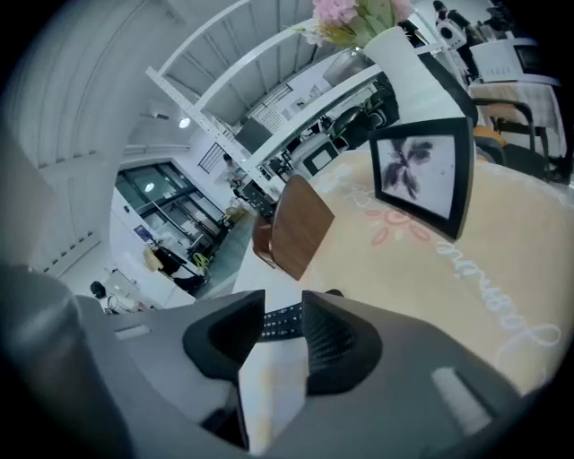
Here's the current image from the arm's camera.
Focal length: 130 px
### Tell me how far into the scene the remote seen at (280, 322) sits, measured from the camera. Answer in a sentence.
The remote seen at (280, 322) sits 0.16 m from the camera.

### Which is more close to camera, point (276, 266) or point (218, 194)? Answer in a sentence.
From the camera's viewpoint, the closer of point (276, 266) and point (218, 194) is point (276, 266).

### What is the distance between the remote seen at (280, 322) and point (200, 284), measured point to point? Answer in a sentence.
The estimated distance from point (200, 284) to the remote seen at (280, 322) is 3.46 m.

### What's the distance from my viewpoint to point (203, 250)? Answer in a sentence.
From where the picture was taken, point (203, 250) is about 3.73 m away.

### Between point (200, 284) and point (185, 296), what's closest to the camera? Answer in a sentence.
When point (200, 284) and point (185, 296) are compared by distance to the camera, the closer is point (185, 296).

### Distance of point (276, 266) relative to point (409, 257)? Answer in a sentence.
The Euclidean distance from point (409, 257) to point (276, 266) measures 0.24 m.

